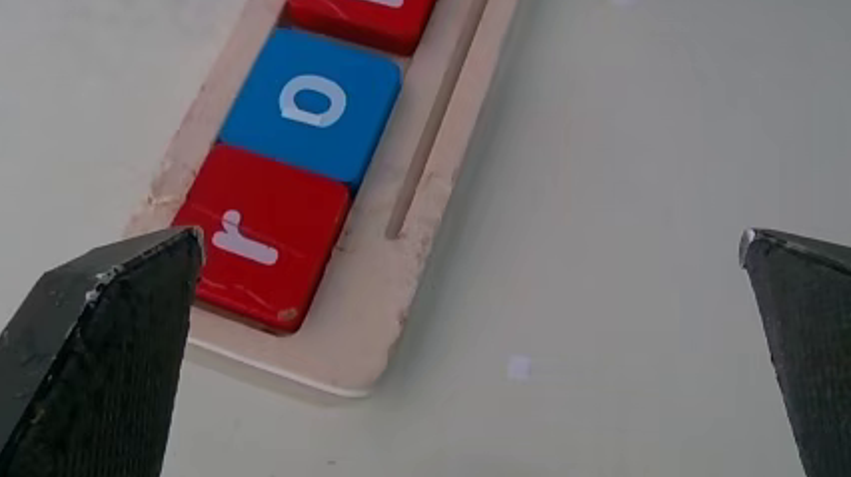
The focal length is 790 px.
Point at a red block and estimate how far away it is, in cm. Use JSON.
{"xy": [272, 218], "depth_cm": 16.0}
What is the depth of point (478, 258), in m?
0.17
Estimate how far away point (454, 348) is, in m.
0.16
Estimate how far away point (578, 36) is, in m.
0.19
